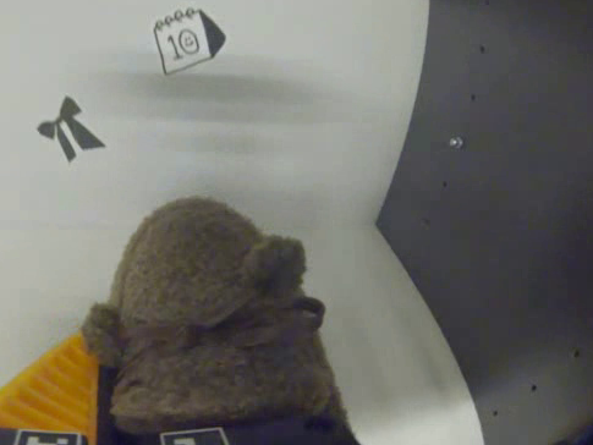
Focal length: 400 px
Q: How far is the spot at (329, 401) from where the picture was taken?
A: 10.1 centimetres.
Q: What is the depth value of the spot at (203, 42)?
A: 20.3 centimetres.
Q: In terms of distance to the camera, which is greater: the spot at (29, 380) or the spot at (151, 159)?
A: The spot at (151, 159).
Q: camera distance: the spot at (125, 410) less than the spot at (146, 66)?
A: Yes.
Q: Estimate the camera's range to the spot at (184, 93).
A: 21.8 centimetres.
